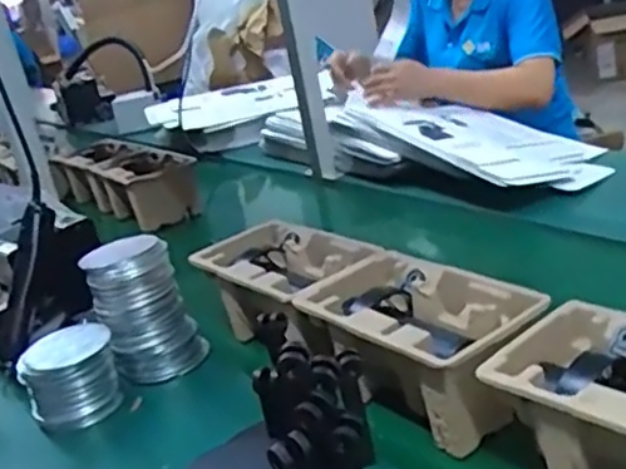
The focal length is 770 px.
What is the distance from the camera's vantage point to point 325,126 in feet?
5.09

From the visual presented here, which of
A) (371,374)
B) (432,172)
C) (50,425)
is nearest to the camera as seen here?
(371,374)

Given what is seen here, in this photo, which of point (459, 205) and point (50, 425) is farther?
point (459, 205)

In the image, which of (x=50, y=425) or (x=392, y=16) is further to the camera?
(x=392, y=16)

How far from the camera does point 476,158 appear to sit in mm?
1288

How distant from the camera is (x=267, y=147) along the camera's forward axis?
1887 millimetres

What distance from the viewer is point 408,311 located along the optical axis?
2.687 feet

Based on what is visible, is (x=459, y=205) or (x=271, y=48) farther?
(x=271, y=48)

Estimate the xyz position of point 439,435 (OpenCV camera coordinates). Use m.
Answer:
(0.114, 0.180, 0.689)

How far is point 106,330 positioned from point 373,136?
693mm

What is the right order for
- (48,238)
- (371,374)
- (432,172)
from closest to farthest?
(371,374)
(48,238)
(432,172)

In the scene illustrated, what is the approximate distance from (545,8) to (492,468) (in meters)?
1.27

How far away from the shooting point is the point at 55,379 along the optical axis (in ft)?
2.75

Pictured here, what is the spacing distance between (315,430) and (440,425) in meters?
0.20

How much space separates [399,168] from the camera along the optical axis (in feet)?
4.71

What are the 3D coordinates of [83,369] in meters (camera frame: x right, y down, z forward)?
(-0.247, 0.145, 0.837)

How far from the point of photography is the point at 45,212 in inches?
40.34

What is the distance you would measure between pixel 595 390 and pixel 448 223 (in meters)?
0.93

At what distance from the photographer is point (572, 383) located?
58.4 centimetres

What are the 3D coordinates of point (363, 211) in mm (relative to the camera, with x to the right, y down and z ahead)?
(100, -46, 1534)

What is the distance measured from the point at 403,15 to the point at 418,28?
1.016 ft

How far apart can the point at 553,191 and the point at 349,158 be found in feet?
1.42

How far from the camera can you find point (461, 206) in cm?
141.1
